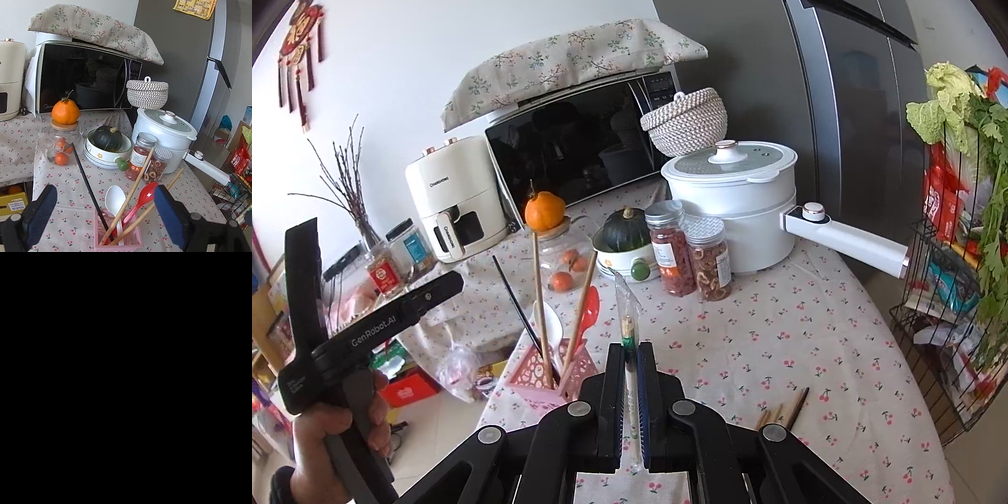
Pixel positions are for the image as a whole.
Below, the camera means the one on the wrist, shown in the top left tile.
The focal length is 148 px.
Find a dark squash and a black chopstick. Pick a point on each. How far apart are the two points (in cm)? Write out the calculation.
Dark squash: at (108, 141), depth ≈ 45.6 cm
Black chopstick: at (87, 184), depth ≈ 23.0 cm
Offset across the image ≈ 8.7 cm
Depth offset = 45.6 − 23.0 = 22.6 cm
Total distance = √(offset across the image² + depth offset²) = √(8.7² + 22.6²) = 24.2 cm
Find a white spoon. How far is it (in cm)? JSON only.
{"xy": [115, 201], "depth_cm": 23.5}
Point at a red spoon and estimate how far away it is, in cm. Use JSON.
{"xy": [144, 196], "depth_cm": 24.2}
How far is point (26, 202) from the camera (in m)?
0.542
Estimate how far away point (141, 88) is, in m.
0.471
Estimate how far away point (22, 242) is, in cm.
5.4
